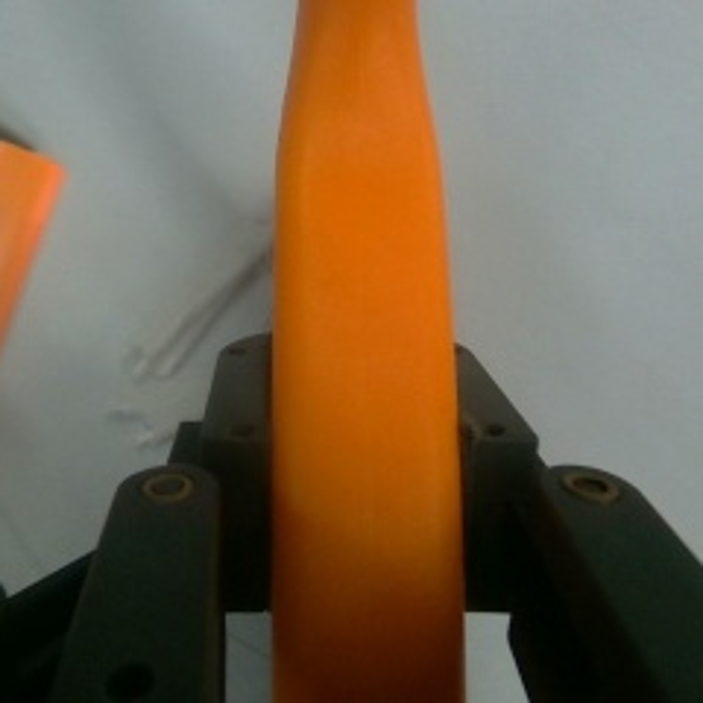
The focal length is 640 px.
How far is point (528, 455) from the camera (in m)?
0.077
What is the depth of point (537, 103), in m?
0.163
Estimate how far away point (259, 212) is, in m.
0.154
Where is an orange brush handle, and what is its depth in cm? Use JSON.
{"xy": [367, 593], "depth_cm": 7.1}
